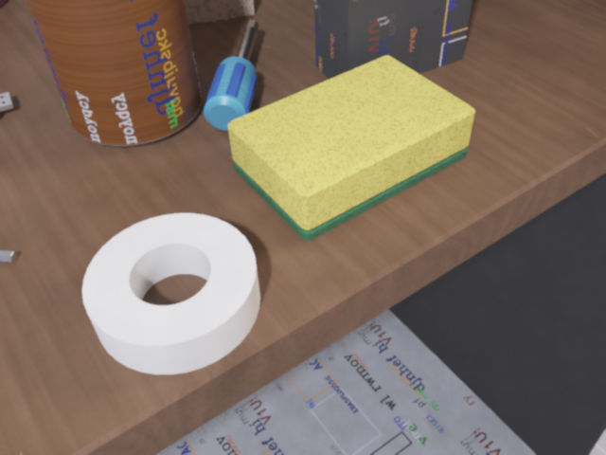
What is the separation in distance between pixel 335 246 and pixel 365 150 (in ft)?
0.147

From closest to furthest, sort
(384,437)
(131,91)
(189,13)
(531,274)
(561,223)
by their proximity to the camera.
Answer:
1. (131,91)
2. (189,13)
3. (561,223)
4. (531,274)
5. (384,437)

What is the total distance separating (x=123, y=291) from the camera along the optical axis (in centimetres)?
24.0

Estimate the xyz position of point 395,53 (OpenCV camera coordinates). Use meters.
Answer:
(0.052, -0.098, 0.355)

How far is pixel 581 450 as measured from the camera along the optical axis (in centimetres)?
91.1

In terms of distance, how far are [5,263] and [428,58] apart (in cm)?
25.3

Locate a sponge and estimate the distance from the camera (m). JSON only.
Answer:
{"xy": [348, 143], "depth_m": 0.282}

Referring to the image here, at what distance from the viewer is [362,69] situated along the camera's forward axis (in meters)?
0.325

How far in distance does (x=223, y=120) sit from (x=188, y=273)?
9.8 centimetres

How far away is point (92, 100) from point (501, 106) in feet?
0.713

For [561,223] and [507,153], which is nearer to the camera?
[507,153]

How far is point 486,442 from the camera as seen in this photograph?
103.5 centimetres

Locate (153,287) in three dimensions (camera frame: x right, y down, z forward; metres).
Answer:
(-0.063, 0.025, 0.266)

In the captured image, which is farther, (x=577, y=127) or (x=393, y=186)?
(x=577, y=127)

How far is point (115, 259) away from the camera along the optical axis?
0.252 metres

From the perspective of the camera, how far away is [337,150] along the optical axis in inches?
10.97

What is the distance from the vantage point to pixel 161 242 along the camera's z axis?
0.258m

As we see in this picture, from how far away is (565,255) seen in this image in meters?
0.765
